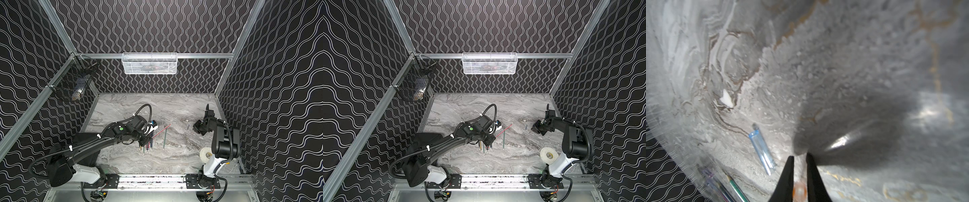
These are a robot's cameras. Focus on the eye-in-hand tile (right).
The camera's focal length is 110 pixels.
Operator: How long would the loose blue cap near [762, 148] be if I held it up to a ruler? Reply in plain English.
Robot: Roughly 0.048 metres.
